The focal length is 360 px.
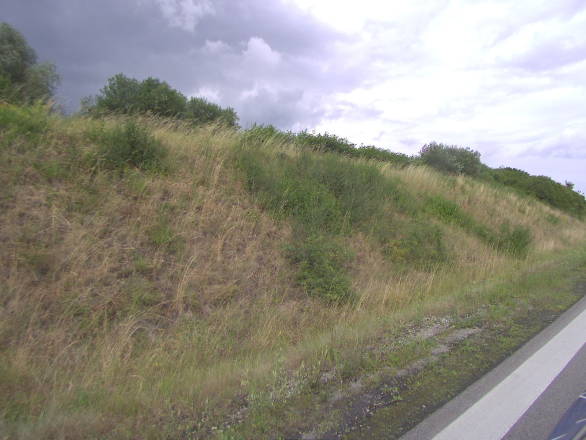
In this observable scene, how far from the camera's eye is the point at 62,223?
6.18 metres

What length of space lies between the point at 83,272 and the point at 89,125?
4.87m

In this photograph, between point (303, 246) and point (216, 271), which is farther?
point (303, 246)

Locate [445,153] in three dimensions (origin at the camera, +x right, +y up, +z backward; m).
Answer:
(20.19, 8.48, -47.51)

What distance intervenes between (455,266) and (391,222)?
7.44 feet

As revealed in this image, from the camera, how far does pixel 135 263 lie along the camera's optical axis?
241 inches

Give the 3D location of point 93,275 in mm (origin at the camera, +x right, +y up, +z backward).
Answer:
(-3017, -808, -5560)

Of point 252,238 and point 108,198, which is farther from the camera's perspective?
point 252,238

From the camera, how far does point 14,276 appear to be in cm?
494

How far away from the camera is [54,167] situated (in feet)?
23.0

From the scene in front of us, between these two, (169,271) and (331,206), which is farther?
(331,206)

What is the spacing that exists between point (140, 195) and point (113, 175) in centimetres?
84

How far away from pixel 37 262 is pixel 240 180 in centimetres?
562

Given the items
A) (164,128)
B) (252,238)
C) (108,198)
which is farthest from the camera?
(164,128)

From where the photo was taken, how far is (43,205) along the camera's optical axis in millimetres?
6291

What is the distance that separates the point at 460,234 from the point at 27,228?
14.3m

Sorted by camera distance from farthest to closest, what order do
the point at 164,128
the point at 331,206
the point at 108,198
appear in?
the point at 164,128
the point at 331,206
the point at 108,198

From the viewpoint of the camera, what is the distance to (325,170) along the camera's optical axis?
12411 millimetres

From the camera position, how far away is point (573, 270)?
986 centimetres

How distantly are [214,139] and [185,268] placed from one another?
622 cm

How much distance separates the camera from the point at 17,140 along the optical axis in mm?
7405

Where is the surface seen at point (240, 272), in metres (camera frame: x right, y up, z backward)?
(-0.99, -0.95, -6.85)

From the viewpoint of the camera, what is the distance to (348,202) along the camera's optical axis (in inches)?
439
